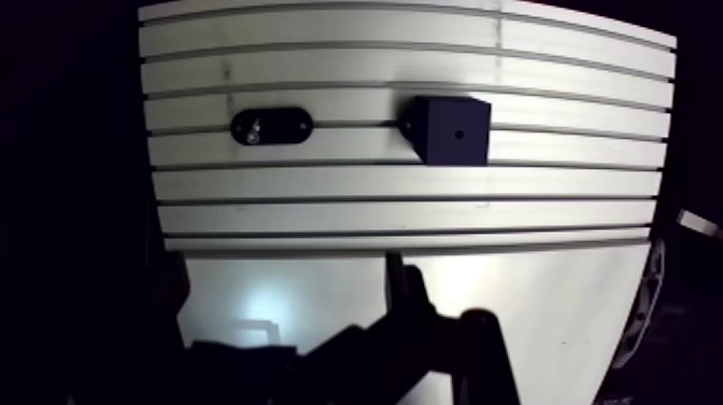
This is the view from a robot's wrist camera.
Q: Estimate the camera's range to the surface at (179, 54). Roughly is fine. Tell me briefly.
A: Roughly 19 inches from the viewpoint.
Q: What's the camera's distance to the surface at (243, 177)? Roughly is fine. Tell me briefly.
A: Around 21 inches.
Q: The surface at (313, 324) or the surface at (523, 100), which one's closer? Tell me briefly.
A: That's the surface at (523, 100).
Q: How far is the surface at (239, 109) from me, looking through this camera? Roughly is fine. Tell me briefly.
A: Its depth is about 20 inches.
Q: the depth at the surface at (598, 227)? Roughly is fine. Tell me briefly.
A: Approximately 23 inches.
